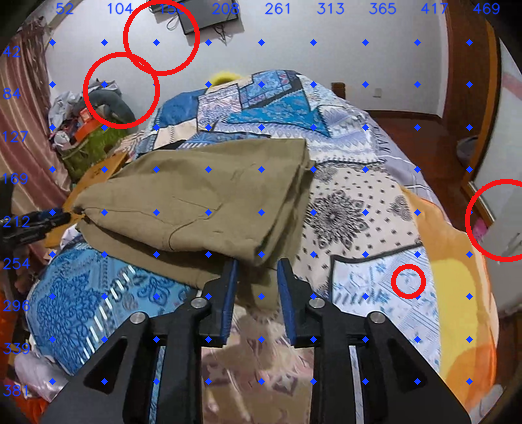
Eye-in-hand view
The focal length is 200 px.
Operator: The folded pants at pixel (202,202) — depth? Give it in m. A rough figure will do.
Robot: 0.21 m
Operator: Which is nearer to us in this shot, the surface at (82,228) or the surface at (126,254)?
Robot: The surface at (126,254)
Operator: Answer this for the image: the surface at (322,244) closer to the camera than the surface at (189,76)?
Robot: Yes
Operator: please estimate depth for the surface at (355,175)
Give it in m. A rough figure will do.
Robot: 0.31 m
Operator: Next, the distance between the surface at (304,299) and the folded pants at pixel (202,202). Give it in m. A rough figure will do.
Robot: 0.16 m
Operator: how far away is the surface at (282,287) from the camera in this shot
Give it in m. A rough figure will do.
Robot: 0.09 m
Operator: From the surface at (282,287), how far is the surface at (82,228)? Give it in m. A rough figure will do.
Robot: 0.28 m
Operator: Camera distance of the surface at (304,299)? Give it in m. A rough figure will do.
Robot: 0.08 m
